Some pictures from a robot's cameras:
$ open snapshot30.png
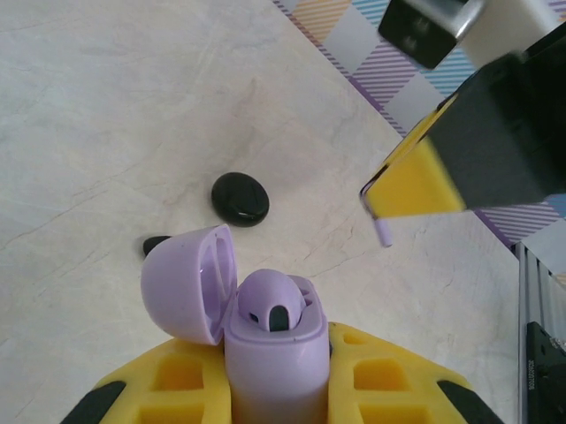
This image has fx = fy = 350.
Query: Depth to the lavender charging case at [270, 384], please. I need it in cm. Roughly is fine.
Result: Depth: 6 cm.
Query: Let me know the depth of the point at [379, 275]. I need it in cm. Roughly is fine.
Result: The camera is 35 cm from the point at [379, 275].
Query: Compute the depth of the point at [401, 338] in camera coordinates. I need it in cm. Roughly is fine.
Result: 31 cm or so.
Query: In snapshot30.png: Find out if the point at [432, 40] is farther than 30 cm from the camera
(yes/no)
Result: No
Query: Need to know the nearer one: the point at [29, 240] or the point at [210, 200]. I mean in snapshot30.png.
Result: It looks like the point at [29, 240] is nearer.
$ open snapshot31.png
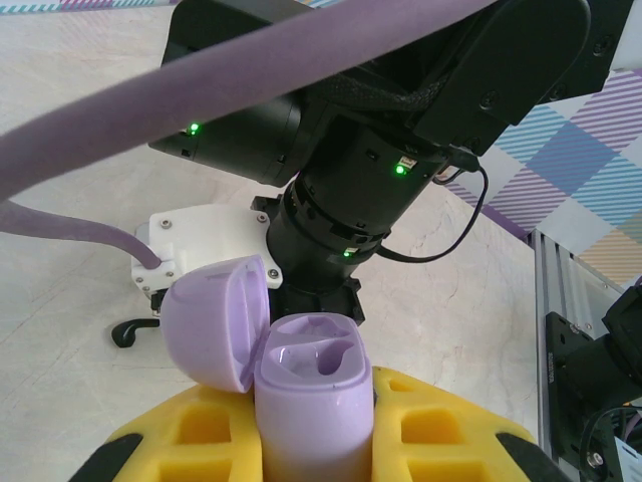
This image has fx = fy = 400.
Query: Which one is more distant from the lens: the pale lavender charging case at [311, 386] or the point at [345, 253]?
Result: I'd go with the point at [345, 253].
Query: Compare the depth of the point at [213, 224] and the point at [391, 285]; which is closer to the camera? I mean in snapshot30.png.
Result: The point at [213, 224] is closer.
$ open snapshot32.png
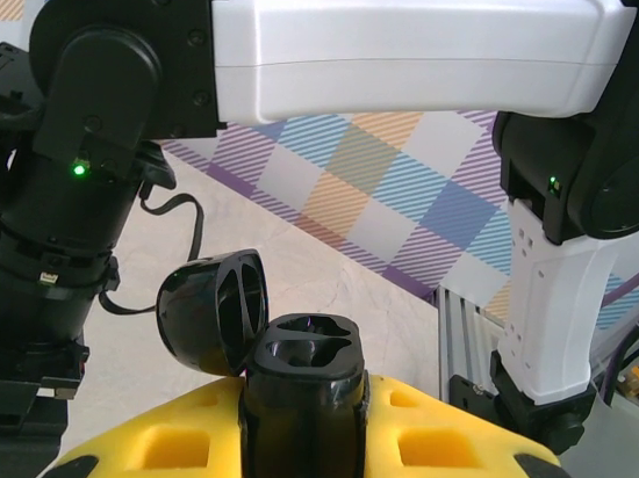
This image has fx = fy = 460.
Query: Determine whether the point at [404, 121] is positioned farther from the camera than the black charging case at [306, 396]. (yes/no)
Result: Yes
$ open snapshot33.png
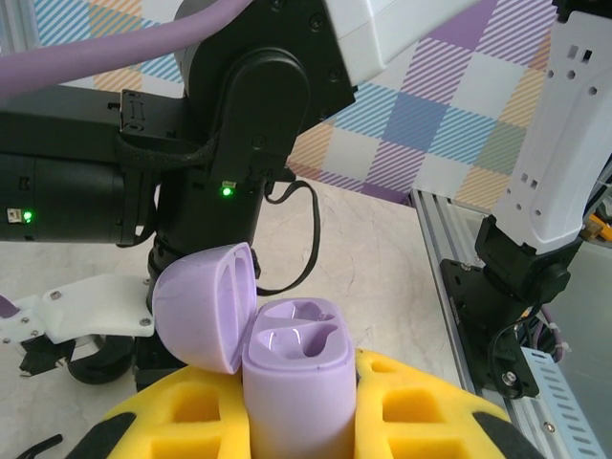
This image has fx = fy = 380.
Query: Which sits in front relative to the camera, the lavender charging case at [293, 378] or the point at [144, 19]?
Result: It looks like the lavender charging case at [293, 378] is nearer.
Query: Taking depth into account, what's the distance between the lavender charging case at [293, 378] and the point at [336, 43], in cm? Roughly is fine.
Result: Looks like 14 cm.
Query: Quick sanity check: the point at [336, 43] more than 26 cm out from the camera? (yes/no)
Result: No
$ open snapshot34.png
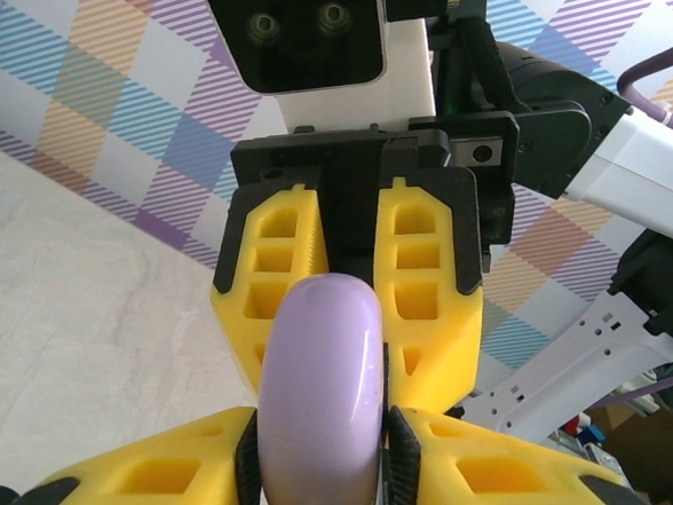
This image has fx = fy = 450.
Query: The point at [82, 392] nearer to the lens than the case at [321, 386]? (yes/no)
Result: No
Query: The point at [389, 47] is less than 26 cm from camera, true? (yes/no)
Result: Yes
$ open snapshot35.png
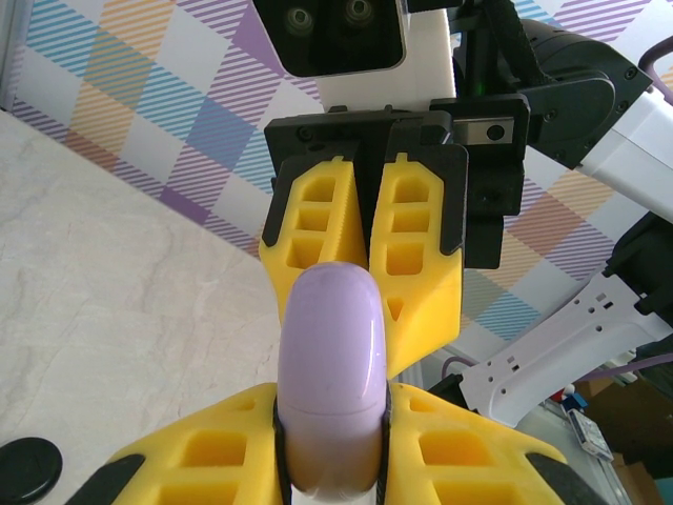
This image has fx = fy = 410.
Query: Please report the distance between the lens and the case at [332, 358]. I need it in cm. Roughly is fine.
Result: Estimated at 7 cm.
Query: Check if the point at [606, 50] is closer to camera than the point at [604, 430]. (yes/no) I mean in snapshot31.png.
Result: Yes
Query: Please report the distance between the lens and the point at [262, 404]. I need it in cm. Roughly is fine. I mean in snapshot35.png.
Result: Depth: 8 cm.
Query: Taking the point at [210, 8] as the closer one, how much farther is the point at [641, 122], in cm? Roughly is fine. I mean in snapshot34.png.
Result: That's about 12 cm.
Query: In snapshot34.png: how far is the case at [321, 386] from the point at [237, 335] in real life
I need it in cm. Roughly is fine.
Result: Around 4 cm.
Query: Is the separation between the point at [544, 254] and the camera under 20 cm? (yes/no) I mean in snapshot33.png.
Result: No
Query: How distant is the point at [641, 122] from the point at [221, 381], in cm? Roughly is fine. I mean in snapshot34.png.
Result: Close to 46 cm.
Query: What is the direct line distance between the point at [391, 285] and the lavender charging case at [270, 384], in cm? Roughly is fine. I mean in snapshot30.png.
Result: About 31 cm.
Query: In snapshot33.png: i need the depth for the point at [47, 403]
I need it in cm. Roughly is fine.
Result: Its depth is about 27 cm.
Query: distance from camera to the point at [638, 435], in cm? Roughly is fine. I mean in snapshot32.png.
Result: About 71 cm.
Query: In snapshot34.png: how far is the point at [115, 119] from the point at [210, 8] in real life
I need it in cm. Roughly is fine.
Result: Approximately 63 cm.
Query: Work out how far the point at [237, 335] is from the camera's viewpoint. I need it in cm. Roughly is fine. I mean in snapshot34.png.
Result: The depth is 11 cm.
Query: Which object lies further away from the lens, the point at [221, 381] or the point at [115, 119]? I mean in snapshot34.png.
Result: The point at [115, 119] lies farther out.
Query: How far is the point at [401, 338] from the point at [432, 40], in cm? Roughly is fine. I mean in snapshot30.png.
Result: Roughly 24 cm in a straight line.
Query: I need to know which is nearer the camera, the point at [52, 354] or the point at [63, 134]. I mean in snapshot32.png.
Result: The point at [63, 134] is the nearer one.
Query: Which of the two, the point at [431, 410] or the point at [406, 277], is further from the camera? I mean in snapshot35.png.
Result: The farther one is the point at [406, 277].
